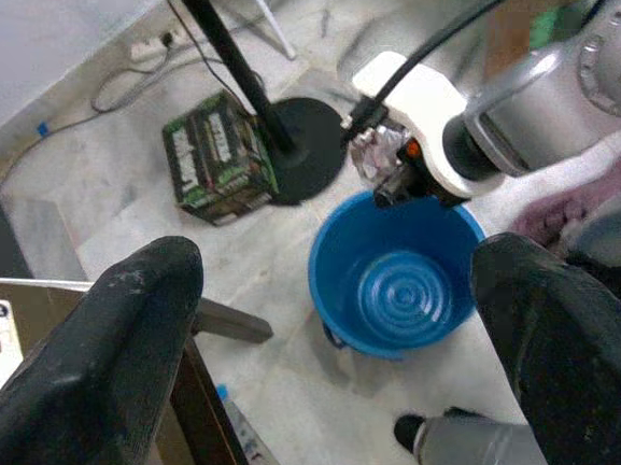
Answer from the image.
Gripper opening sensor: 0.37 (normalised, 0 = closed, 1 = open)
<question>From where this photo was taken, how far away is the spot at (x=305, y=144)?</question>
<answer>The spot at (x=305, y=144) sits about 100.8 centimeters away.</answer>
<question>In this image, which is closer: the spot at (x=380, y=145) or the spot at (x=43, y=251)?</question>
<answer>That would be the spot at (x=380, y=145).</answer>
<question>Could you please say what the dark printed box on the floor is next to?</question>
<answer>The box is next to the round black base of a stand.</answer>
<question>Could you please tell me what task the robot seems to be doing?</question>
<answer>A robot arm seems to be dropping a crumpled, shiny item into a blue tub.</answer>
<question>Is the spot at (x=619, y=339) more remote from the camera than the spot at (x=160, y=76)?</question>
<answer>No</answer>
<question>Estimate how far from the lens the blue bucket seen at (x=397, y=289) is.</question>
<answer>86.1 centimeters or so.</answer>
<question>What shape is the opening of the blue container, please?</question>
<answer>Round</answer>
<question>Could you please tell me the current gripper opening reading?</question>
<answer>0.37 (normalised)</answer>
